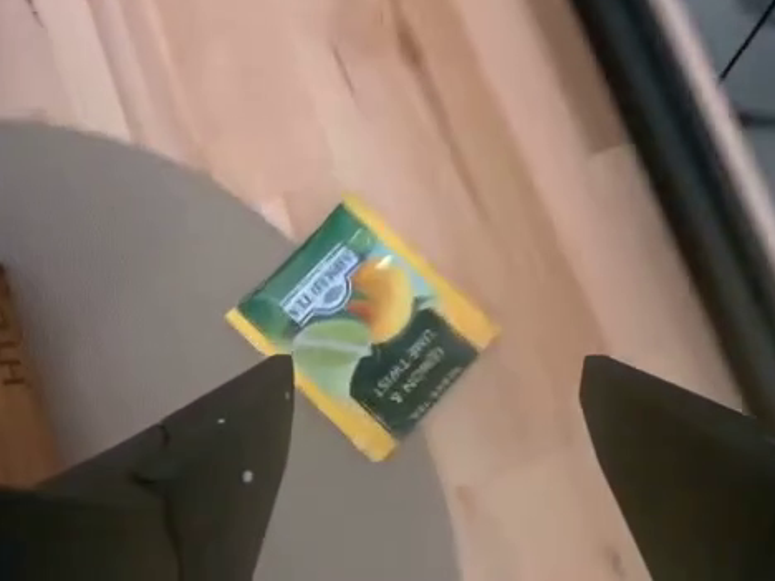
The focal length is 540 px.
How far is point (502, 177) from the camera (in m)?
0.205
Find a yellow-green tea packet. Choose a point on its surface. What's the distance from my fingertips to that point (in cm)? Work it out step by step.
Where the fingertips would meet: pixel (447, 376), depth ≈ 10.9 cm
Yellow-green tea packet: pixel (355, 308), depth ≈ 19.5 cm
Forward = object depth - fingertip depth = 19.5 - 10.9 = 8.6 cm
Right of the fingertips ≈ -2.5 cm
Down from the fingertips ≈ -1.0 cm
Total distance = sqrt(forward^2 + right^2 + down^2) = sqrt(8.6^2 + (-2.5)^2 + (-1.0)^2) = 9.0 cm
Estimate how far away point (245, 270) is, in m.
0.202
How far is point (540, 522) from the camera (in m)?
0.193
